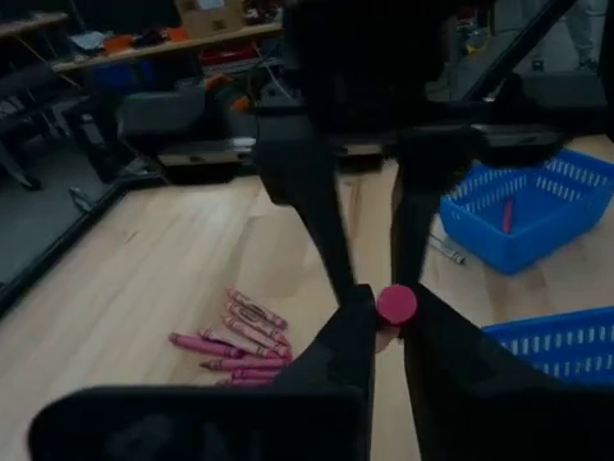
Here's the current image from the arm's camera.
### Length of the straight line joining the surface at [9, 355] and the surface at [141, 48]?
About 269.6 cm apart.

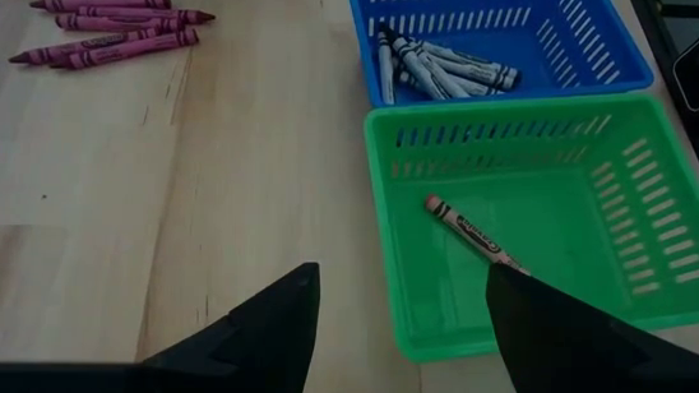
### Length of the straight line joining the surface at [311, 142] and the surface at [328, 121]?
About 1.8 cm apart.

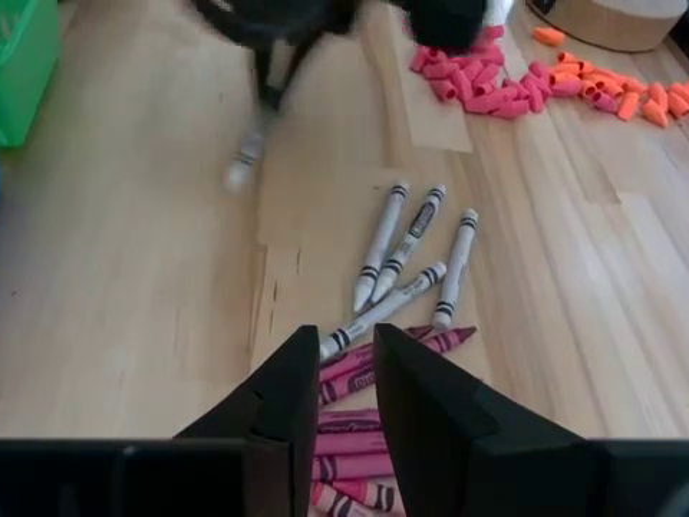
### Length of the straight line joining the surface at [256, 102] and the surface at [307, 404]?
About 25.7 cm apart.

